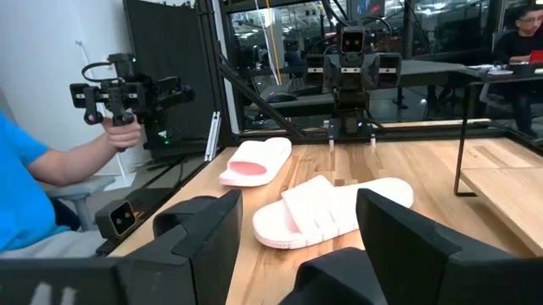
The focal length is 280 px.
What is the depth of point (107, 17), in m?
2.722
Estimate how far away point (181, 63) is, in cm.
340.2
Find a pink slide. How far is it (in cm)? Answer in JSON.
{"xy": [308, 219], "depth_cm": 35.7}
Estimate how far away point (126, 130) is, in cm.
64.1
